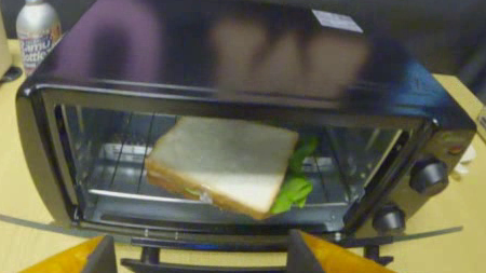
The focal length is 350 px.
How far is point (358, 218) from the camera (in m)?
0.28
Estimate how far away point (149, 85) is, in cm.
20.3
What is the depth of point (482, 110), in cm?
54.1
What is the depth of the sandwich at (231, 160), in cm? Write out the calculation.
Real size ≈ 12.5 cm
Endpoints: (160, 138), (310, 186)
Size in pixels = √((310 - 160)² + (186 - 138)²) = 157 px
Depth = focal length × real size / size in pixels = 350 × 12.5 / 157 = 27.9 cm
